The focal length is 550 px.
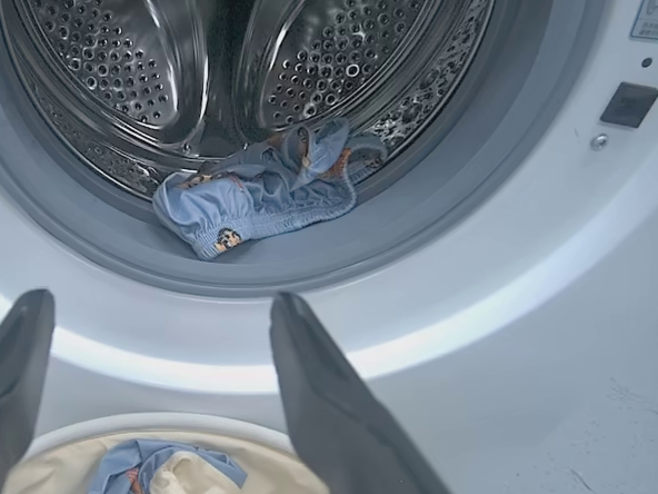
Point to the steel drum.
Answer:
(225, 38)

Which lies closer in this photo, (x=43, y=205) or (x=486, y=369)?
(x=43, y=205)

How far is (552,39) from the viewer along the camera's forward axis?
302mm

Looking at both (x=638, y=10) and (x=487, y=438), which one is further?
(x=487, y=438)

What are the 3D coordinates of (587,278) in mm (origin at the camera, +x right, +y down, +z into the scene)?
(154, 20, 386)

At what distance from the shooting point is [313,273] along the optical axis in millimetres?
379

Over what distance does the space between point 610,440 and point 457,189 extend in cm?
63.9

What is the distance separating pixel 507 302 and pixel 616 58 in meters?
0.159

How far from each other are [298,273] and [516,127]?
15.2 cm

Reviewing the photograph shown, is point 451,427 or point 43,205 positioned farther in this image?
point 451,427

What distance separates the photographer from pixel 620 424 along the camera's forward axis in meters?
0.870

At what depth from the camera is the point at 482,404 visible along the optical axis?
45.6 cm

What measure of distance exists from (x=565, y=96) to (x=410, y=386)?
0.219 meters

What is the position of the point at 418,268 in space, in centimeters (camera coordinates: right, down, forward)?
(5.6, 1.5, 39.1)

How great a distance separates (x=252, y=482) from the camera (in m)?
0.447

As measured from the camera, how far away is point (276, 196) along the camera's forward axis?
0.415 m

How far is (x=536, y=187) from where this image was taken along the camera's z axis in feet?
1.187

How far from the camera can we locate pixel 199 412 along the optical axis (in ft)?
1.376
